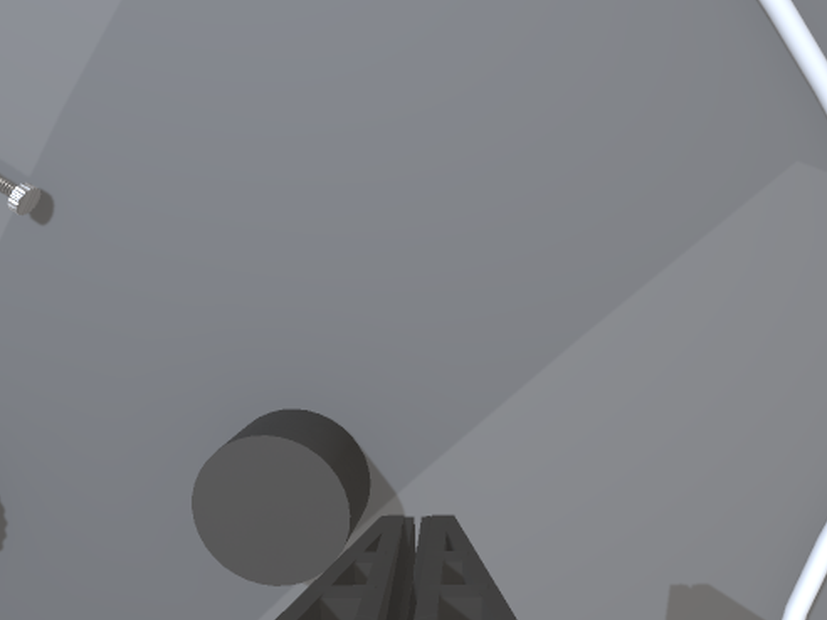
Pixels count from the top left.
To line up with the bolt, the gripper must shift left.
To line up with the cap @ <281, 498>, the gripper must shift left.
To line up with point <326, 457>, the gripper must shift left.
